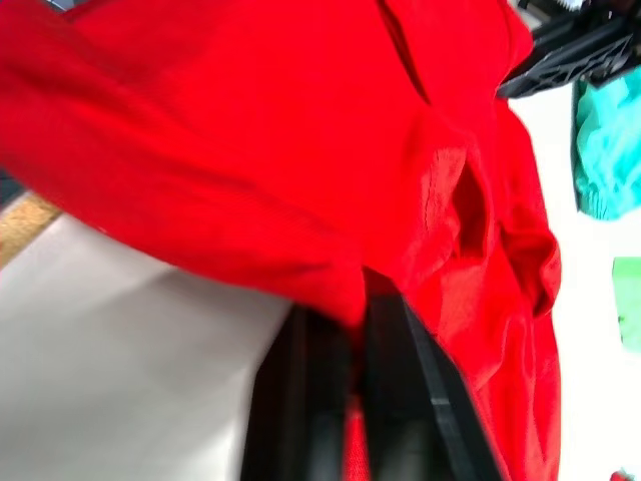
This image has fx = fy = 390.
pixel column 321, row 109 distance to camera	108 millimetres
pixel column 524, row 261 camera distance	224 millimetres
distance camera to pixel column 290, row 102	101 millimetres
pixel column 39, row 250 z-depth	83 millimetres
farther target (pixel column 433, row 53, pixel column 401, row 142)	pixel column 433, row 53
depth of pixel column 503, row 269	209 millimetres
